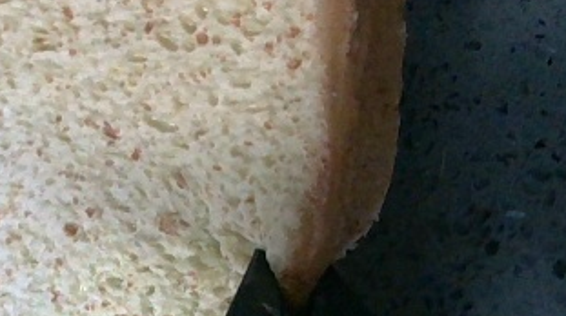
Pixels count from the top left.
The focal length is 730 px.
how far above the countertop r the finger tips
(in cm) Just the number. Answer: 3.2
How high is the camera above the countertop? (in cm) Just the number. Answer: 11.2
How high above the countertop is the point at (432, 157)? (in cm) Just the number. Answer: 0.0
